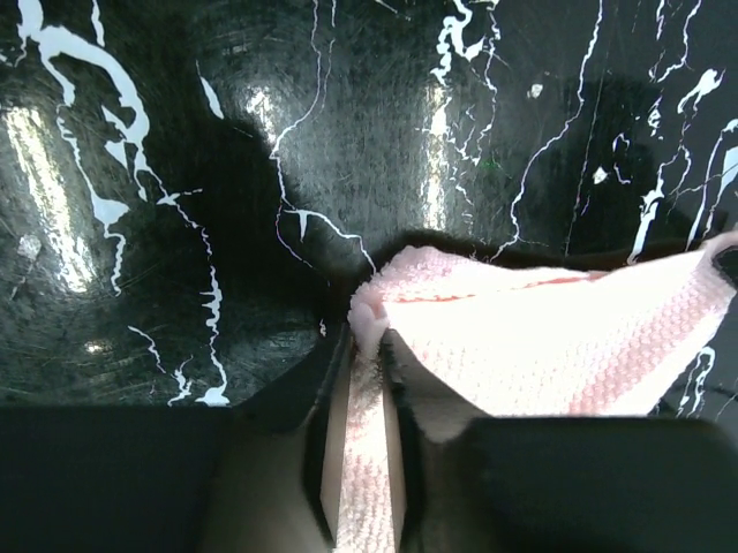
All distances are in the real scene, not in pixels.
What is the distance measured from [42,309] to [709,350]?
0.33m

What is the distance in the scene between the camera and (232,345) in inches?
5.73

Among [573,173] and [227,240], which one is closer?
[227,240]

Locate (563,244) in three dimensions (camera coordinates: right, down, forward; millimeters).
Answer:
(78, -15, 183)

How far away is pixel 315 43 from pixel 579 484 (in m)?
0.12

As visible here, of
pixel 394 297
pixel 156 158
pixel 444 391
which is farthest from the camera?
pixel 394 297

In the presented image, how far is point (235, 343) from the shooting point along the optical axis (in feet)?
0.48

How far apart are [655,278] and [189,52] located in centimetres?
20.7

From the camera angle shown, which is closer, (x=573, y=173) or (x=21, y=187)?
(x=21, y=187)

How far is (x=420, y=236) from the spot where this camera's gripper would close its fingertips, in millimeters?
40

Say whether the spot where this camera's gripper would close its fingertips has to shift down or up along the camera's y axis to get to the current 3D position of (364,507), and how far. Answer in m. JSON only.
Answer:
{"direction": "down", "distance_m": 0.062}

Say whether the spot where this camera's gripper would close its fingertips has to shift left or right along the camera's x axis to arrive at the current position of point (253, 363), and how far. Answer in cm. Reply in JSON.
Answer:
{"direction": "left", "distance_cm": 3.8}

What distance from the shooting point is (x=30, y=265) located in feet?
0.37

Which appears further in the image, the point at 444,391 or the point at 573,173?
the point at 573,173

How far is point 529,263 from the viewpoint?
0.18 m

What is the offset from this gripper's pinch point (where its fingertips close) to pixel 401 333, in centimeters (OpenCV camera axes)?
(1.3, -0.1, 0.9)

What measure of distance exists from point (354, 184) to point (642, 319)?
0.511ft

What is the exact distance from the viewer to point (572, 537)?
1.14 inches

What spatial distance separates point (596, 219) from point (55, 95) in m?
0.18

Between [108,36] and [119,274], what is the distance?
0.194ft

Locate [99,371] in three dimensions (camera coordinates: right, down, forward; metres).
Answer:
(-0.081, 0.027, 0.133)

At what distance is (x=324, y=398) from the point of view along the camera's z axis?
3.37 inches

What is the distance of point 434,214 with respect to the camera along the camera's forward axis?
0.503 ft

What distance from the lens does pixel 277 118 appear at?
4.77 inches

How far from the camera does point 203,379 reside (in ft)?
0.48

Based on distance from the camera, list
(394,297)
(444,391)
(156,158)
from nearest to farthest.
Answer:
1. (444,391)
2. (156,158)
3. (394,297)

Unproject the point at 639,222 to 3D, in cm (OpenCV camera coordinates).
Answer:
(11.7, -2.5, 19.5)
